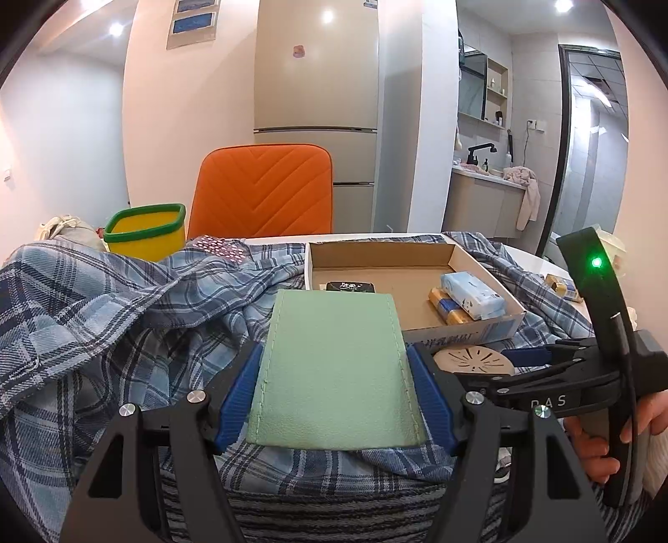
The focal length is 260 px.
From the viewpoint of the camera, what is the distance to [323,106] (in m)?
0.86

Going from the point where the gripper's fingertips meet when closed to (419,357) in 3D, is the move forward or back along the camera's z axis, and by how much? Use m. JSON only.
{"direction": "back", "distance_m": 0.027}

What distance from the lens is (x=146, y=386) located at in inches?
5.66

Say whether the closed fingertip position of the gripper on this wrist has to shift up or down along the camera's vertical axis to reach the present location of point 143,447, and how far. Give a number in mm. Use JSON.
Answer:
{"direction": "down", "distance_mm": 17}

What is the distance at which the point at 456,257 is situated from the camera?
14.77 inches

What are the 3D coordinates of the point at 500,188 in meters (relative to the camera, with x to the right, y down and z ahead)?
(1.057, -0.573, 1.296)

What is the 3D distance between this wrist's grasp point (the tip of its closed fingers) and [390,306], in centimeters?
4.1

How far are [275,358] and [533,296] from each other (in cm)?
36.5

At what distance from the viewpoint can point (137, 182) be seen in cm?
119.9

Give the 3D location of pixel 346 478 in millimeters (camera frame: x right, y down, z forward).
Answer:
(9, 128, 128)

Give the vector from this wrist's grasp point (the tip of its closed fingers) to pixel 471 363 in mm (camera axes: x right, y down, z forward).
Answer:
(122, 39, 63)

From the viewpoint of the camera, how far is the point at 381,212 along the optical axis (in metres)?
1.63

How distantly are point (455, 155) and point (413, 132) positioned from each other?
26.66 inches

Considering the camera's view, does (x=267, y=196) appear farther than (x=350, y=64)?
No

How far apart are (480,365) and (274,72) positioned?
3.616 feet

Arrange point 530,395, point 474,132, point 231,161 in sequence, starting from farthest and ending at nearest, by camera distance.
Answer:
point 474,132 > point 231,161 > point 530,395

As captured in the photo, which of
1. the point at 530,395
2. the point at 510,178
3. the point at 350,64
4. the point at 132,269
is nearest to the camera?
the point at 530,395

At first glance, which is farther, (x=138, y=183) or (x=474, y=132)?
(x=474, y=132)

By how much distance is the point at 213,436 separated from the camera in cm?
6.0

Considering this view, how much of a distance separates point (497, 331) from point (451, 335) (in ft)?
0.22

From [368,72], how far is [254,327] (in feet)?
3.61

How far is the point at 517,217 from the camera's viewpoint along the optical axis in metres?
1.45

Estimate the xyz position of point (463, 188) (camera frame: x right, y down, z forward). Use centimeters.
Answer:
(75.8, -52.8, 129.1)

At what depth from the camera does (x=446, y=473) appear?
122 mm

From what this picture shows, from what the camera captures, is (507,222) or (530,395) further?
(507,222)

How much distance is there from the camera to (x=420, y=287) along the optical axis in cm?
33.9

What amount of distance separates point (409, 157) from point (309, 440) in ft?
4.51
